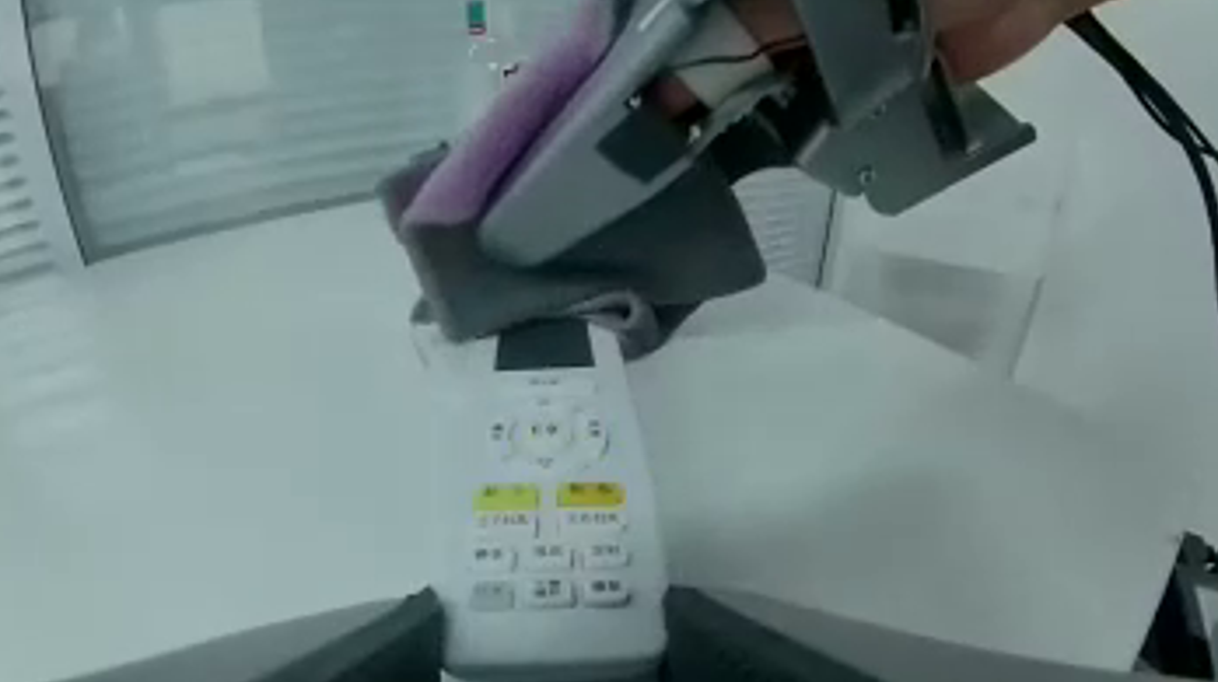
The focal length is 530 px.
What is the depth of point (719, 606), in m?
0.087
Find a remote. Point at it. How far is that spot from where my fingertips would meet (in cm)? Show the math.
Where the fingertips would meet: at (581, 596), depth ~ 11.0 cm
Remote: at (544, 498), depth ~ 10.9 cm
Ahead = object depth - fingertip depth = 10.9 - 11.0 = -0.1 cm
Right of the fingertips ~ -0.8 cm
Down from the fingertips ~ -2.3 cm
Straight-line distance = sqrt(ahead**2 + right**2 + down**2) = sqrt((-0.1)**2 + (-0.8)**2 + (-2.3)**2) = 2.4 cm
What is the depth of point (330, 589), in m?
0.119
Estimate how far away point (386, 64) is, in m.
0.489
